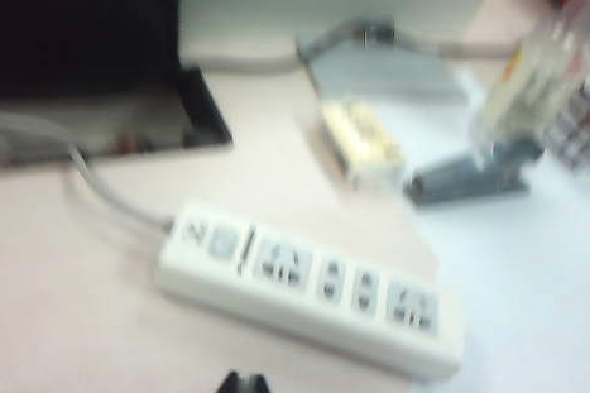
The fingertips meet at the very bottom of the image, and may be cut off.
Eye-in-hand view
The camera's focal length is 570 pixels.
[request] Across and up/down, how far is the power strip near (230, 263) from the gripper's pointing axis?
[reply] left by 3.6 cm and down by 14.9 cm
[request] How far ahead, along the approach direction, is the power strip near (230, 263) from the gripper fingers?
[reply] 20.9 cm
